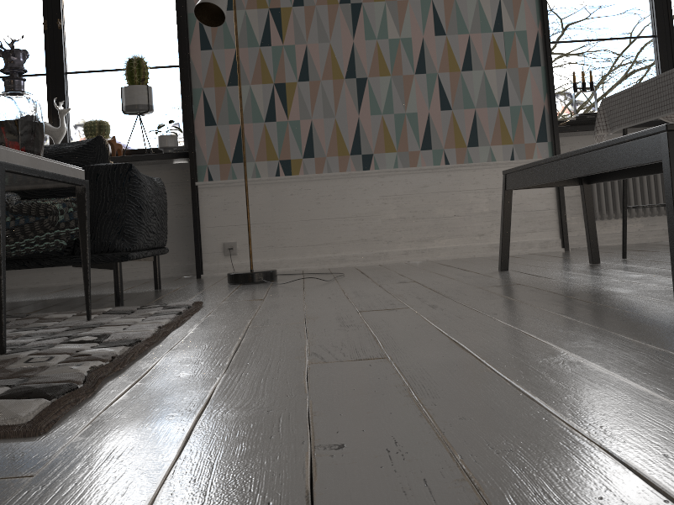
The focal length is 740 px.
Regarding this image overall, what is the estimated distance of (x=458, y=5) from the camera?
4691mm

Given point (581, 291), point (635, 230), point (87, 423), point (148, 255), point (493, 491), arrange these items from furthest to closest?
point (635, 230) → point (148, 255) → point (581, 291) → point (87, 423) → point (493, 491)

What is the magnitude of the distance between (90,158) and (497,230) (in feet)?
8.30

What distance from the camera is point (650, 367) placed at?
47.6 inches

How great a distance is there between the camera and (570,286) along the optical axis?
253 cm

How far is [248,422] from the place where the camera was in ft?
3.43

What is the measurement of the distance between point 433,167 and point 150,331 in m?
3.06

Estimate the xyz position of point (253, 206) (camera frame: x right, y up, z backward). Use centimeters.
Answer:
(-53, 29, -466)

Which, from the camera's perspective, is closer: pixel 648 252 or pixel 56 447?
pixel 56 447

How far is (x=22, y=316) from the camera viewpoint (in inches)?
106

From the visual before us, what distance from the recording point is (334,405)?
111cm

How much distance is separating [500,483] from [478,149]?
4138 mm

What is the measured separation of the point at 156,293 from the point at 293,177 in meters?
1.43

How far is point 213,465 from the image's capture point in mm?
863

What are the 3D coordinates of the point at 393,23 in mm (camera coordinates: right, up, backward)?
(365, 1473, -4674)

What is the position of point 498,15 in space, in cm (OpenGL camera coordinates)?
(105, 153, -471)

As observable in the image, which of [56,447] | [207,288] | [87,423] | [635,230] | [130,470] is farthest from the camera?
[635,230]

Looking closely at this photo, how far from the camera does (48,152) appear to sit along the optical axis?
3.53 m

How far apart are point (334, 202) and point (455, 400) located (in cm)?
363

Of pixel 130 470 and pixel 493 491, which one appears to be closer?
pixel 493 491

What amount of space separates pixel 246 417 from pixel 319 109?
3.77 meters

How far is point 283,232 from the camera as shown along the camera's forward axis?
468 cm

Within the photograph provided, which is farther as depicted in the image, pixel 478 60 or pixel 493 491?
pixel 478 60
